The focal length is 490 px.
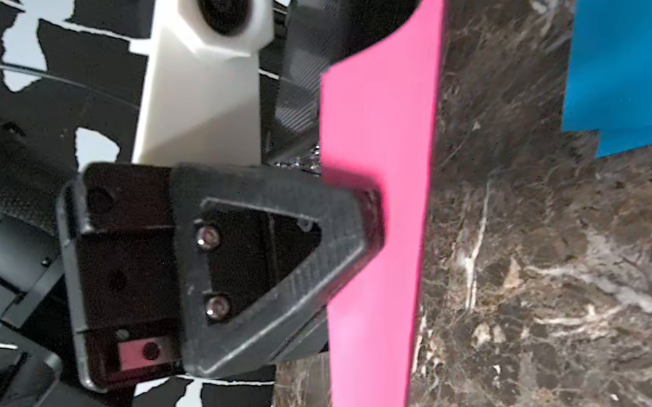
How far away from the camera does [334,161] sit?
5.40 inches

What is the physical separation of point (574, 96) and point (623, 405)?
0.357 feet

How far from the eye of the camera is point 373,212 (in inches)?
4.60

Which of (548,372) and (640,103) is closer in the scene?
(640,103)

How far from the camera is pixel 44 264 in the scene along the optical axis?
0.685ft

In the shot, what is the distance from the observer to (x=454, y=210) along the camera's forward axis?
30.7 centimetres

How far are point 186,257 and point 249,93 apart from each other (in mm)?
71

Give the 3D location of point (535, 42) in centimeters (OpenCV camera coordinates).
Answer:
(11.2, -7.8, 26.5)

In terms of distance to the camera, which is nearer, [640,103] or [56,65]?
[640,103]

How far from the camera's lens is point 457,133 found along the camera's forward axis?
32.3 centimetres

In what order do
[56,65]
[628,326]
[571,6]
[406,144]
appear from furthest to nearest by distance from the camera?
1. [56,65]
2. [571,6]
3. [628,326]
4. [406,144]

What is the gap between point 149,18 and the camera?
0.618ft

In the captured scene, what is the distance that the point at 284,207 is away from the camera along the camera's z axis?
0.457 ft

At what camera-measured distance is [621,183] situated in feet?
0.613

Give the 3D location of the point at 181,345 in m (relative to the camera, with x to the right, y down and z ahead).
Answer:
(-0.046, 0.044, 0.159)

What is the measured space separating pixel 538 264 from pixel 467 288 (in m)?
0.058

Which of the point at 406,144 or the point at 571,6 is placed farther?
the point at 571,6

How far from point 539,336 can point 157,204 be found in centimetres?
16.7

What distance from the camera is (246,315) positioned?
0.464 ft

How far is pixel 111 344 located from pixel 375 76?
0.111m

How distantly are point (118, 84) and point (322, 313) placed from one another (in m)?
0.683

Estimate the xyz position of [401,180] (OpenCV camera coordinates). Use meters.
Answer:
(0.017, -0.004, 0.108)

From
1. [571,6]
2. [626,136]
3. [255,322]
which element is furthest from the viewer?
[571,6]
